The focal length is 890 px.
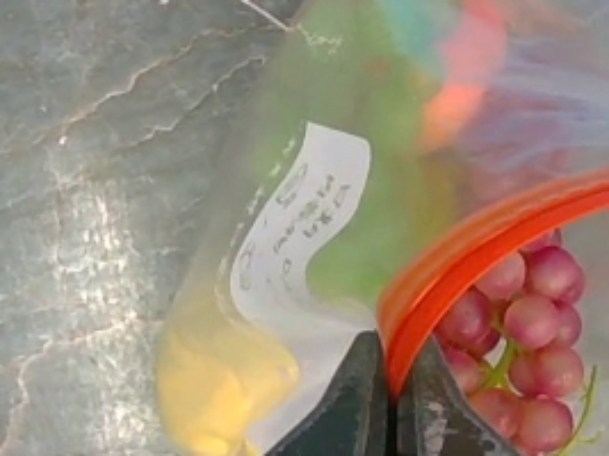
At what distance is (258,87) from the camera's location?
360 mm

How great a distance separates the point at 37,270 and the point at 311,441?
29.1 cm

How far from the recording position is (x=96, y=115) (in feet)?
1.20

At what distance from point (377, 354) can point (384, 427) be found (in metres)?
0.03

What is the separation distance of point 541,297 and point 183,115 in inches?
6.45

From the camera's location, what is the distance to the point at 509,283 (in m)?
0.28

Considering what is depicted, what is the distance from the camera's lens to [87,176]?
0.37 meters

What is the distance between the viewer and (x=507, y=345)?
28.7 cm

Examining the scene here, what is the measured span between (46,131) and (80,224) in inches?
1.54

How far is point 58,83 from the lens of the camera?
0.36m

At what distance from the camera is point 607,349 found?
1.246 feet

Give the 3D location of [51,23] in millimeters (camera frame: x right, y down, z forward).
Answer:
(-98, -80, 362)

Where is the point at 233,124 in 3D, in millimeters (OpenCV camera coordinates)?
(-28, -42, 367)

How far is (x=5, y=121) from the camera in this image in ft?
1.20

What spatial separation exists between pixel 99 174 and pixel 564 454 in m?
0.23

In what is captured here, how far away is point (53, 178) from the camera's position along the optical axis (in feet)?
1.20

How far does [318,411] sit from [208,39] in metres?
0.28

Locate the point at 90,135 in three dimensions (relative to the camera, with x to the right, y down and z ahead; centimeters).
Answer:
(-8.4, -3.7, 36.6)
